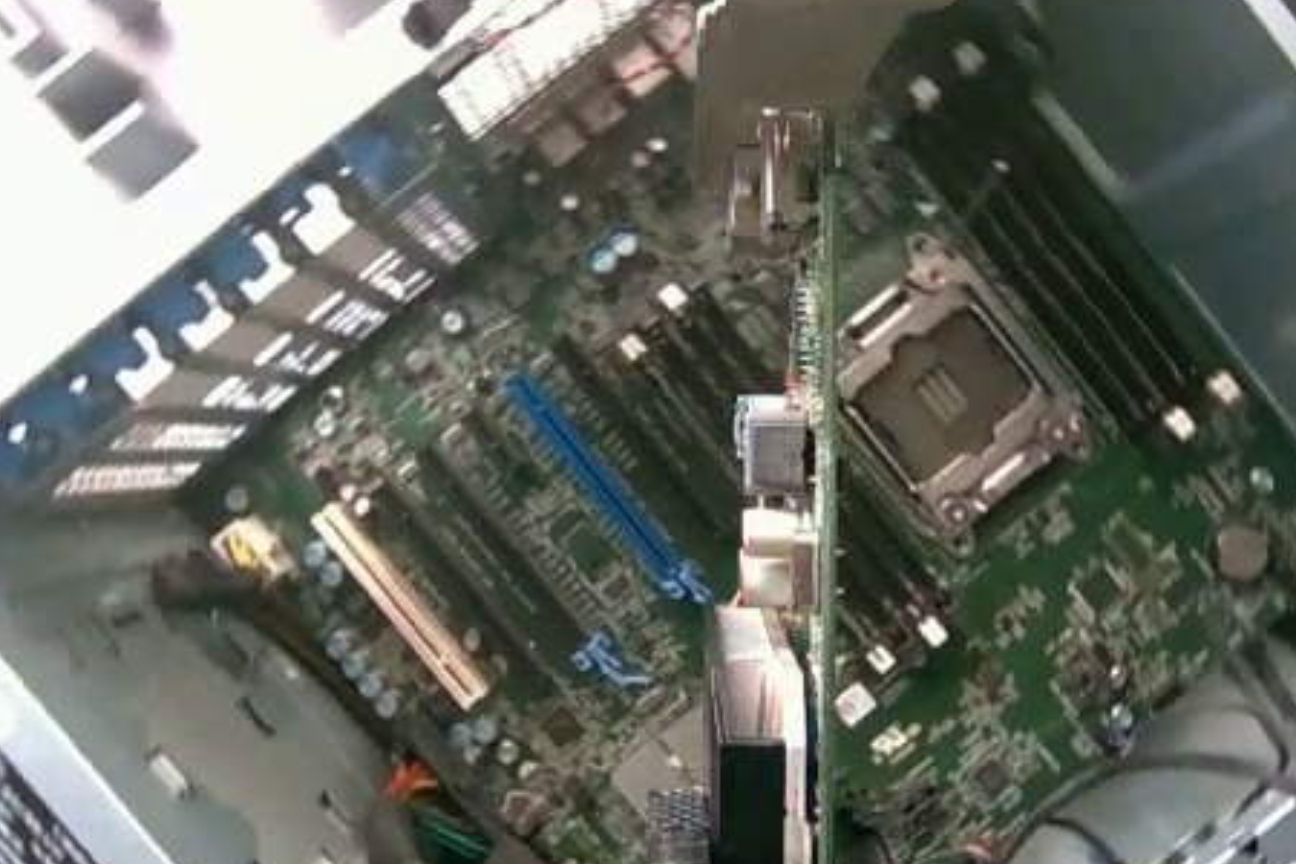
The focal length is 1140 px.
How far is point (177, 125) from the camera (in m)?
0.41
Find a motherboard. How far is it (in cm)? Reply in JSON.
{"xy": [493, 511], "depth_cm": 40.7}
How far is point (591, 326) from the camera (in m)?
0.41
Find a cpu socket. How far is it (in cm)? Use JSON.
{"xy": [960, 401], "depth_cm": 41.0}
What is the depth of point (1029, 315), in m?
0.41
